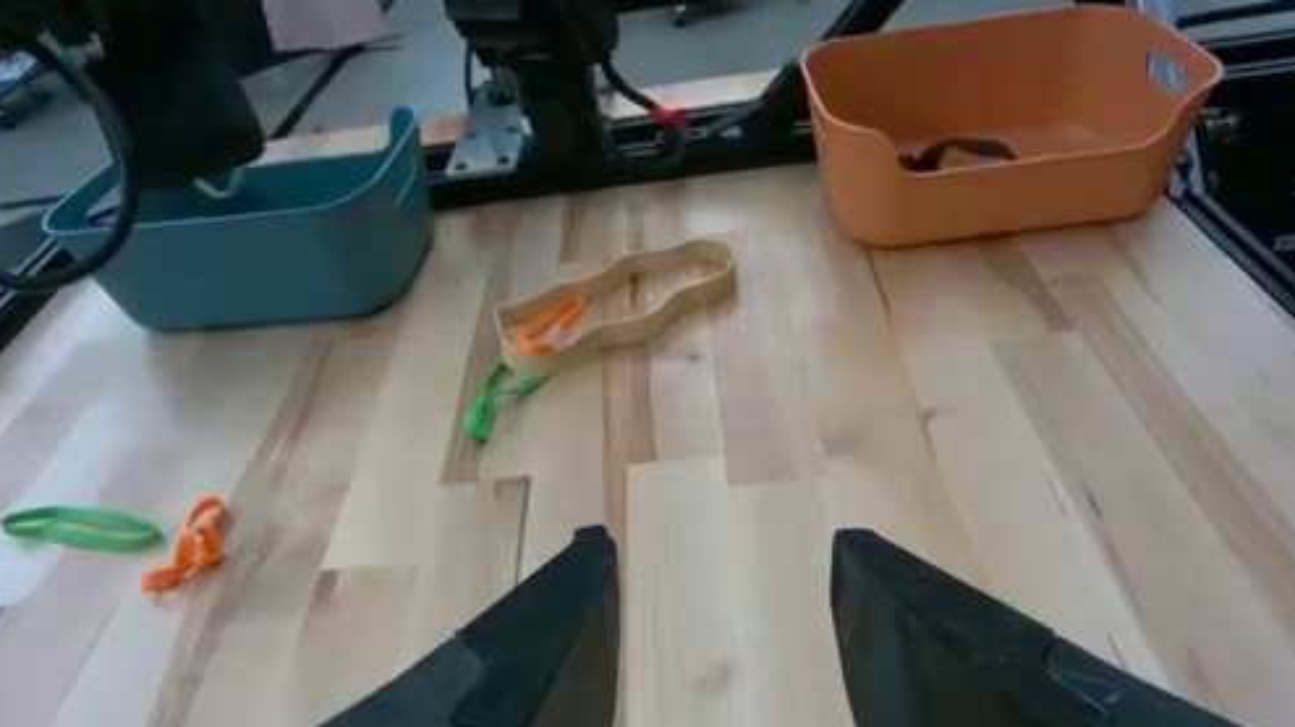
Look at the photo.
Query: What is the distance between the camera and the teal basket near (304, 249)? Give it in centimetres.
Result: That's 46.1 cm.
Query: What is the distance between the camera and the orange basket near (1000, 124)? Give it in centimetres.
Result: That's 55.7 cm.
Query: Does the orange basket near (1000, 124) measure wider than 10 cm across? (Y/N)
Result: Y.
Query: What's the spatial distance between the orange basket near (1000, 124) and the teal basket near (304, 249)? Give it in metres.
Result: Close to 0.443 m.
